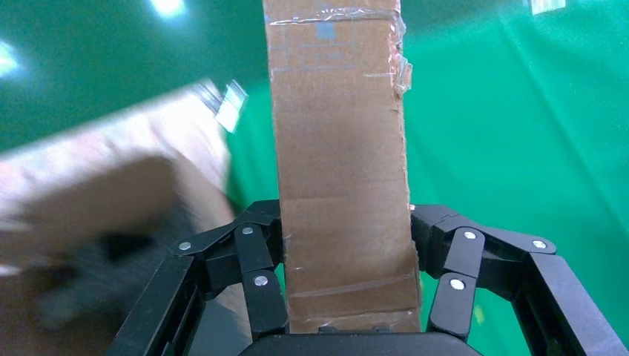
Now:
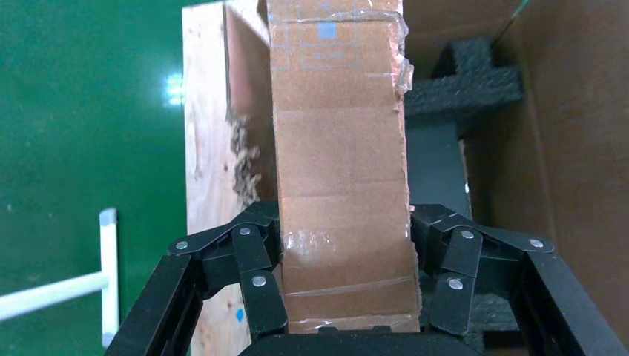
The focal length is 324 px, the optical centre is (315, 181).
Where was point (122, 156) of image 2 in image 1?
out of view
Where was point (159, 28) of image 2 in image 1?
out of view
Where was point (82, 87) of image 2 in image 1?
out of view
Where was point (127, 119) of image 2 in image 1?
out of view
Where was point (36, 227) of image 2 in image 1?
out of view
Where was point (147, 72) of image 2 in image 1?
out of view
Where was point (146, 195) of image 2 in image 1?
out of view
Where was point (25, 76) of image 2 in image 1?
out of view
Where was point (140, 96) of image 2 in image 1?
out of view
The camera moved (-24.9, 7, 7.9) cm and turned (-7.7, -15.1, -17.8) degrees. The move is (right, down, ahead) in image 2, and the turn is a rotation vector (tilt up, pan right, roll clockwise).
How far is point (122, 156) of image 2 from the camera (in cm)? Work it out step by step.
Same point in image 1: out of view, so can't triangulate
Depth ≈ 51.3 cm
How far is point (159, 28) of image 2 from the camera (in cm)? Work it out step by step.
Same point in image 1: out of view, so can't triangulate
Depth ≈ 49.4 cm
